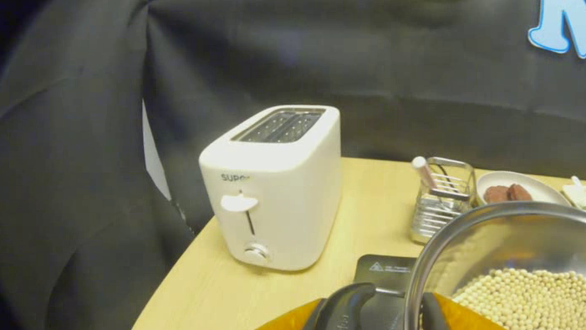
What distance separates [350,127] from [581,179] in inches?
25.80

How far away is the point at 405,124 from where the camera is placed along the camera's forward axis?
527 millimetres

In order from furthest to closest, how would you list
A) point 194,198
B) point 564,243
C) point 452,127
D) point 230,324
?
point 194,198 > point 452,127 > point 230,324 > point 564,243

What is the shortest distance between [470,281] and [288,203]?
0.622ft

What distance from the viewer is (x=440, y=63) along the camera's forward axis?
0.439 metres

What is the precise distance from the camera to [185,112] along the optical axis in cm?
67.6

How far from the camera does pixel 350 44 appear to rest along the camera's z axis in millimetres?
482

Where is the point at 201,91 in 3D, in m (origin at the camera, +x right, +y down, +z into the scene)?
(-0.245, -0.208, 0.636)

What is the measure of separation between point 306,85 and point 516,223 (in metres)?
0.493

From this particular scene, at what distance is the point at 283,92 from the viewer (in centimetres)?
57.7

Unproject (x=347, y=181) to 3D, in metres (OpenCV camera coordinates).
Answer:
(0.106, 0.036, 0.516)

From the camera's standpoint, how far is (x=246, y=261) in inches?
12.60

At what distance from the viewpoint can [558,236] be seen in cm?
14.5

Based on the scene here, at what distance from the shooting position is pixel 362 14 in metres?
0.443

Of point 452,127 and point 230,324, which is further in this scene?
point 452,127

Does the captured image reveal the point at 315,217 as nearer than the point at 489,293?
No

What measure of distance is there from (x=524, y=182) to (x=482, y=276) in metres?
0.410

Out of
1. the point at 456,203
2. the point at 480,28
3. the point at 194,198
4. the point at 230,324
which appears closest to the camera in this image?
the point at 230,324

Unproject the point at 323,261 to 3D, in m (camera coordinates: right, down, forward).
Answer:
(0.035, 0.145, 0.333)

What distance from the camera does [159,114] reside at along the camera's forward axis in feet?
2.295

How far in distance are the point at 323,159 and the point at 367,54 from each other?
0.314m

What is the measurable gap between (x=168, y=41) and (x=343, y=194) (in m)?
0.636

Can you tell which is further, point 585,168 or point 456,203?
point 585,168
